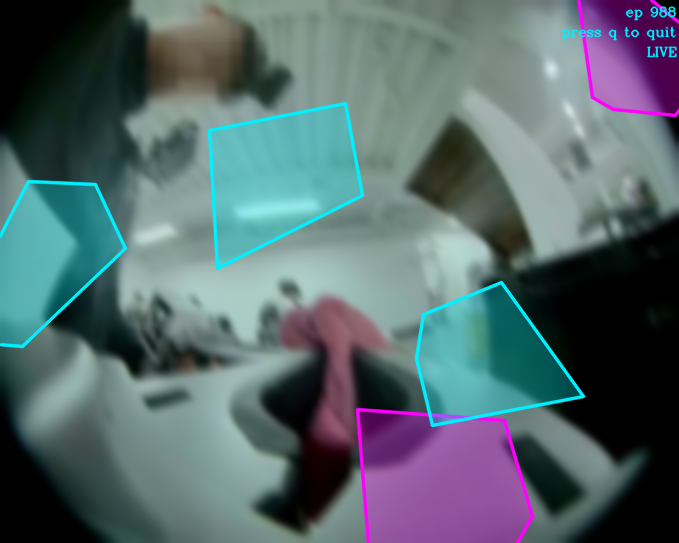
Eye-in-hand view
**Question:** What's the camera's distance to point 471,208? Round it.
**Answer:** 2.0 meters

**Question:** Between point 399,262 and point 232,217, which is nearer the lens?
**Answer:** point 232,217

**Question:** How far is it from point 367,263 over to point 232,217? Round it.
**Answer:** 2.8 meters

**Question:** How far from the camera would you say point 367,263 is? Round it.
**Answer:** 3.4 meters

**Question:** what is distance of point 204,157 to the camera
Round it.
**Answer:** 1.3 meters

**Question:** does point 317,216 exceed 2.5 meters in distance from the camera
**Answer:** yes

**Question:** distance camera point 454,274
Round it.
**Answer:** 3.3 meters

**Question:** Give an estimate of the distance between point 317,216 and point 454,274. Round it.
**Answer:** 3.4 meters

